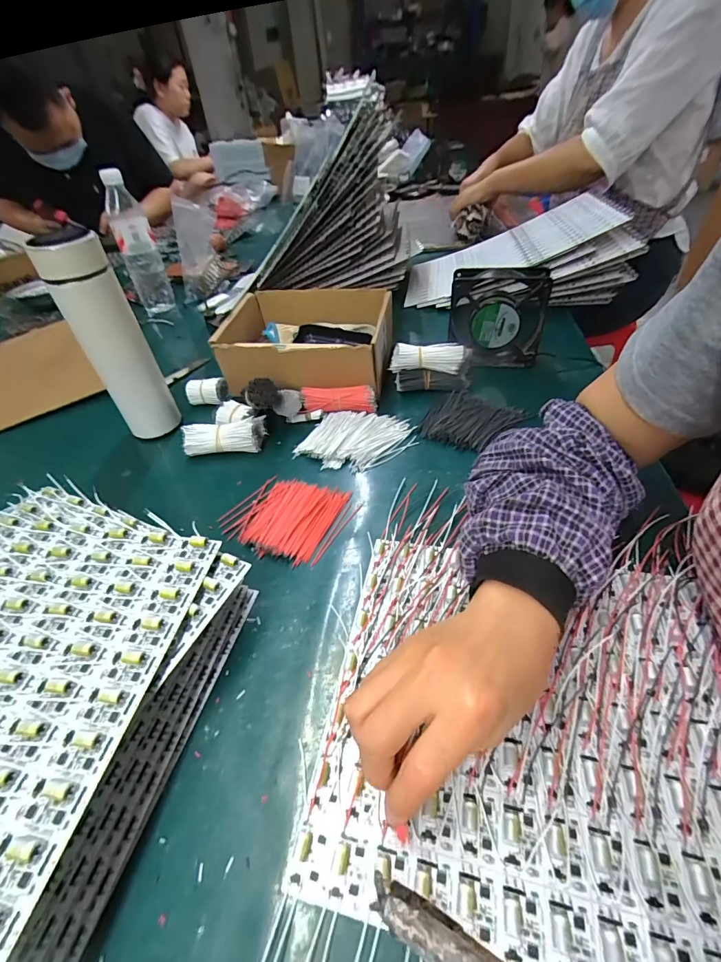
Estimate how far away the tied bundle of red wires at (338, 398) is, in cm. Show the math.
Endpoints: (302, 398), (375, 398)
Actual span ≈ 9.6 cm
Apparent span = 375 - 302 = 73 px
Focal length ≈ 410 px
Distance from the camera = focal length · actual span / apparent span = 410 · 9.6 / 73 = 53.9 cm
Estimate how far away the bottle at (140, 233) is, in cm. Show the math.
Endpoints: (106, 169), (164, 313)
Actual span ≈ 32.0 cm
Apparent span = √((164 - 106)² + (313 - 169)²) = 155 px
Distance from the camera = focal length · actual span / apparent span = 410 · 32.0 / 155 = 84.6 cm
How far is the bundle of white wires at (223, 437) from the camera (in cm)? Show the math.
Endpoints: (182, 442), (266, 433)
Actual span ≈ 10.3 cm
Apparent span = √((266 - 182)² + (442 - 433)²) = 84 px
Distance from the camera = focal length · actual span / apparent span = 410 · 10.3 / 84 = 50.3 cm
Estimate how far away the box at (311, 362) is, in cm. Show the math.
Endpoints: (209, 343), (392, 343)
Actual span ≈ 27.0 cm
Apparent span = 392 - 209 = 183 px
Distance from the camera = focal length · actual span / apparent span = 410 · 27.0 / 183 = 60.5 cm
